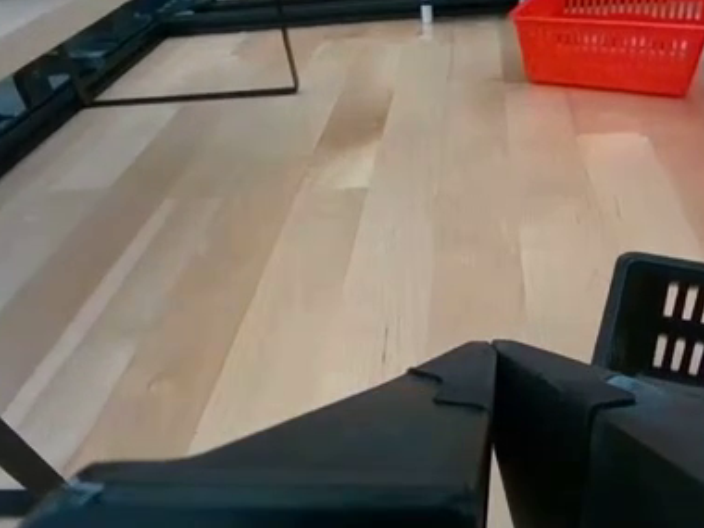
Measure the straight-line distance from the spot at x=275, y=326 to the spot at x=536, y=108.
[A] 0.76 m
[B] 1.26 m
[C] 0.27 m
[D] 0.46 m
[C] 0.27 m

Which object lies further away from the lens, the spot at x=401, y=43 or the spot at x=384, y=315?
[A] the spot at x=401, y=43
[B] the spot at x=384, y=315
[A] the spot at x=401, y=43

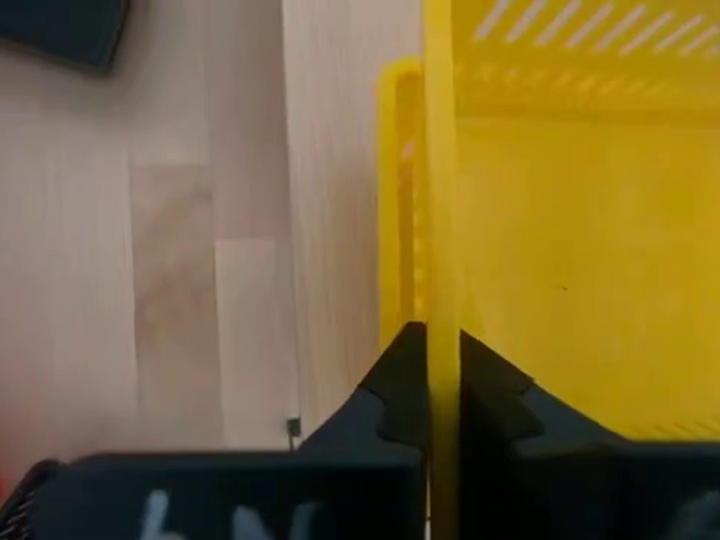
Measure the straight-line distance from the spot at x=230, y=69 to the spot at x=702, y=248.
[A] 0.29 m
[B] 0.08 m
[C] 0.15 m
[A] 0.29 m

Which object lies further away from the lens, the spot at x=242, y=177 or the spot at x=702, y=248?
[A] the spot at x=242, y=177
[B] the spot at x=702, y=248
[A] the spot at x=242, y=177

